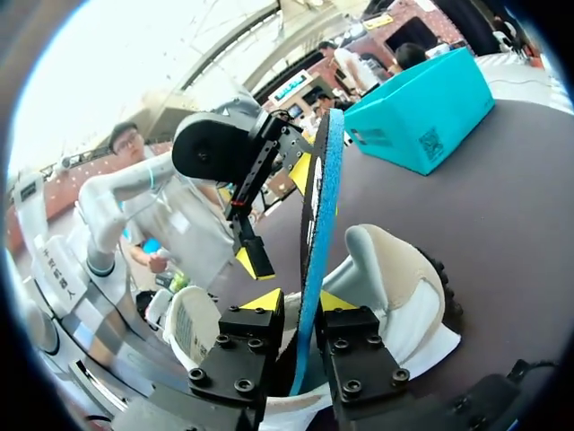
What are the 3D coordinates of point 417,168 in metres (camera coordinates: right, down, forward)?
(0.202, -0.090, 0.271)

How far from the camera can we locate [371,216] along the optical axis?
304 millimetres

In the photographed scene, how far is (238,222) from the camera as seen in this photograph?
197mm

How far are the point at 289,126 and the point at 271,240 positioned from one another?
480mm

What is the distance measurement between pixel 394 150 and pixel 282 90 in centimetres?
718.5

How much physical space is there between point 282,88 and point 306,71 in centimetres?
112.2

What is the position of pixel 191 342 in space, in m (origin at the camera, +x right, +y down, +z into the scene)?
(-0.061, 0.069, 0.078)

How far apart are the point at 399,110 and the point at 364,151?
319 mm

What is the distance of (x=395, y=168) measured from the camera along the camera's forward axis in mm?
352

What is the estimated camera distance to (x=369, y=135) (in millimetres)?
380

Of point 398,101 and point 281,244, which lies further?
point 281,244

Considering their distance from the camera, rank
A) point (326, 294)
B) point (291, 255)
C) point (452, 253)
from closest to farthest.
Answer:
point (326, 294) → point (452, 253) → point (291, 255)

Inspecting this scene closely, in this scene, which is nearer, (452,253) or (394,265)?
(394,265)

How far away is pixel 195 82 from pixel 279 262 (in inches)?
251.52

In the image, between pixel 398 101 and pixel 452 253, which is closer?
pixel 452 253

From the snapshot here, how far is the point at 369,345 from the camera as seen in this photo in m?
0.061

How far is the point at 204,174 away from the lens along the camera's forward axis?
173mm

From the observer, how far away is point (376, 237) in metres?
0.087

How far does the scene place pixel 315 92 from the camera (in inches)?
222.69

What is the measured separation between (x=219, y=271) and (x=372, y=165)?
0.809 meters

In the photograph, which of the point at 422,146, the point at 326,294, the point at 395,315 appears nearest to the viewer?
the point at 395,315

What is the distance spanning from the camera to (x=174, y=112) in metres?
4.114

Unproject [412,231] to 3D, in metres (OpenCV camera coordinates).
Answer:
(0.144, 0.013, 0.213)
